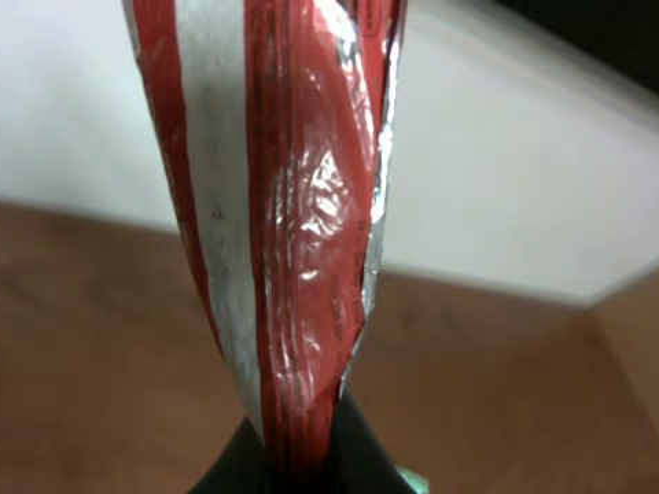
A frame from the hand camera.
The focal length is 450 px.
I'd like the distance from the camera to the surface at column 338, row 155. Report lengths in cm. 6.8 centimetres
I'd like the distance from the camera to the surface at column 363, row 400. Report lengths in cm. 58.4 centimetres
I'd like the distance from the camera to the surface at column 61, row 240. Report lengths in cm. 49.4 centimetres
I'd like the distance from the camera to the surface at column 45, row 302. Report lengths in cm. 44.7 centimetres
